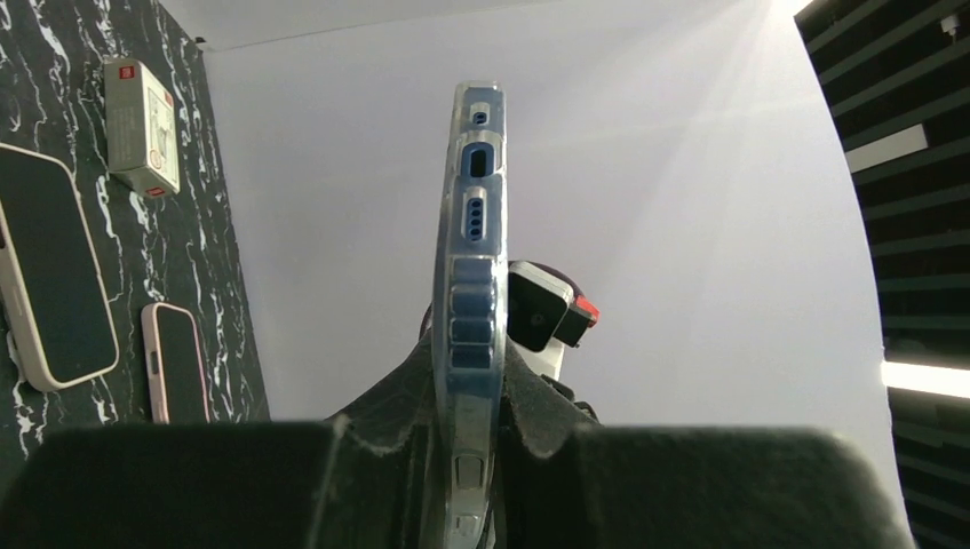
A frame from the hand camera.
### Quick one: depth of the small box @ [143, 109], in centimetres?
approximately 43.2 centimetres

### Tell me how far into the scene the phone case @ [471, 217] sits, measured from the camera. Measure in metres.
approximately 0.088 metres

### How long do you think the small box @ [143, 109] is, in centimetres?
approximately 12.3 centimetres

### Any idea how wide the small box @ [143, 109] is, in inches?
approximately 2.4 inches

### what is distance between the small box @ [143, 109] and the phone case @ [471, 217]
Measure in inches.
approximately 18.6 inches

